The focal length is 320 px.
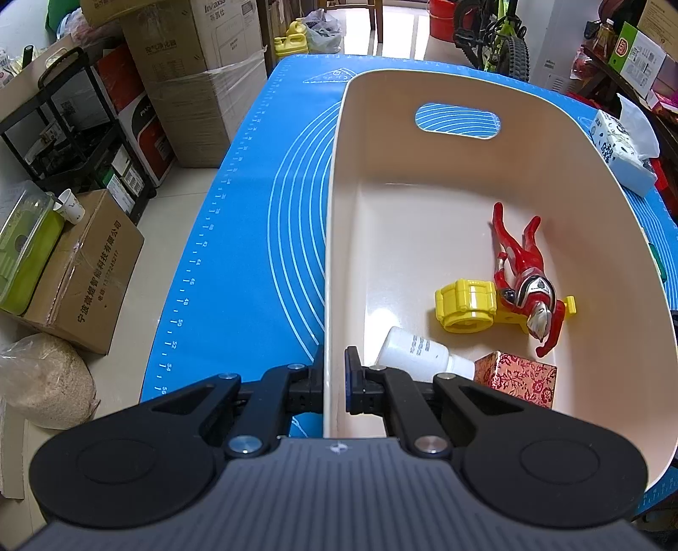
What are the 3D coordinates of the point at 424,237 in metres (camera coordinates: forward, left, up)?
(0.265, -0.072, 0.036)

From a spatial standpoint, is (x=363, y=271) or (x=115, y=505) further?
(x=363, y=271)

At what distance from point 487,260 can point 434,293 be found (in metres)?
0.06

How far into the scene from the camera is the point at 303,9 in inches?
51.38

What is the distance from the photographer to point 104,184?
681 mm

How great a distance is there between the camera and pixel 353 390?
95 millimetres

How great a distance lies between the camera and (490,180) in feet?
0.91

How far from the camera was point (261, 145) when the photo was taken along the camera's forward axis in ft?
1.09

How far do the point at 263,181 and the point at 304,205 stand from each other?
57mm

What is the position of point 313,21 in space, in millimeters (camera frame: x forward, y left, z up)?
(1248, 144, 1352)

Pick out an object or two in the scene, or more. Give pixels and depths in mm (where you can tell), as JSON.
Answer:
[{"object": "white bottle", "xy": [420, 352], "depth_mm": 171}, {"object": "red patterned box", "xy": [516, 377], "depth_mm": 169}, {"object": "beige bin", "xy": [423, 203], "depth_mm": 280}, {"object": "tissue pack", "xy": [619, 147]}, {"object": "red figure toy", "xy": [526, 276], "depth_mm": 186}, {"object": "yellow plastic toy", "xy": [466, 309], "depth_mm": 192}]

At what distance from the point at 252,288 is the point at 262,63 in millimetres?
1023

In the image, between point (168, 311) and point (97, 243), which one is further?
point (97, 243)

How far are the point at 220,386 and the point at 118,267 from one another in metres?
0.84

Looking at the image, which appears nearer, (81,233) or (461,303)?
(461,303)

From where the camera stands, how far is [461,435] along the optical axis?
2.73 inches

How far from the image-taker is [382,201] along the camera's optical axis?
0.925 ft

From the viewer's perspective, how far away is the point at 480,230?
266mm
